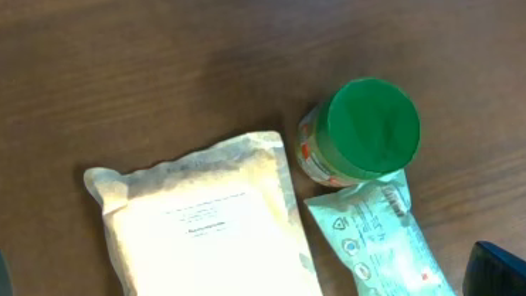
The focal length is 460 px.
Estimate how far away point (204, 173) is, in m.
0.339
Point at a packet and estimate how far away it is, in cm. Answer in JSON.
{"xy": [206, 237], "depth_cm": 32.5}
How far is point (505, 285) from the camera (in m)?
0.082
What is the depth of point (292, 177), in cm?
36.8
